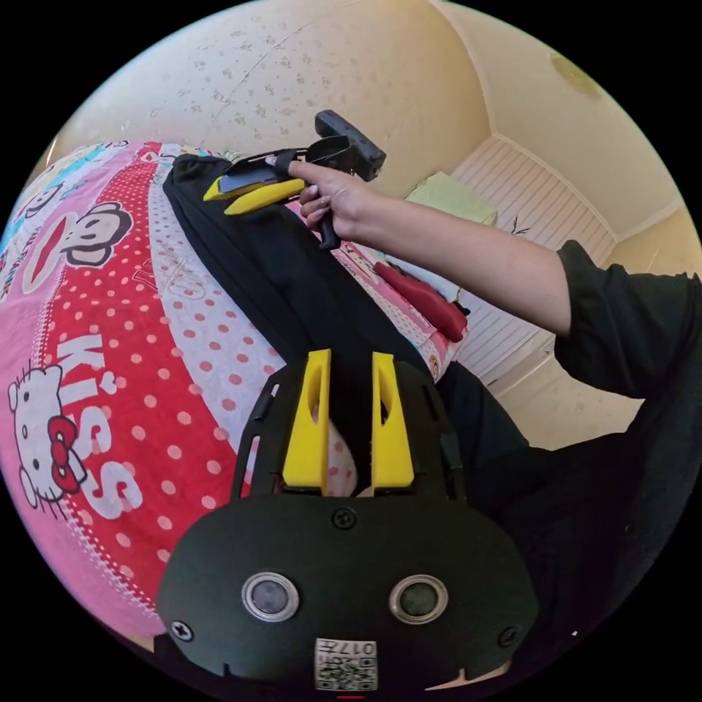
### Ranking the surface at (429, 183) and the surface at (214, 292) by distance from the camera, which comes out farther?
That would be the surface at (429, 183).

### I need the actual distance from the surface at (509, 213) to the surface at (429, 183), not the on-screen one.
Around 0.93 m, point to point.

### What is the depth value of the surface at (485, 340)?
Estimated at 2.10 m.

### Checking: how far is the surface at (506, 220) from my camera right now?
The surface at (506, 220) sits about 1.54 m away.

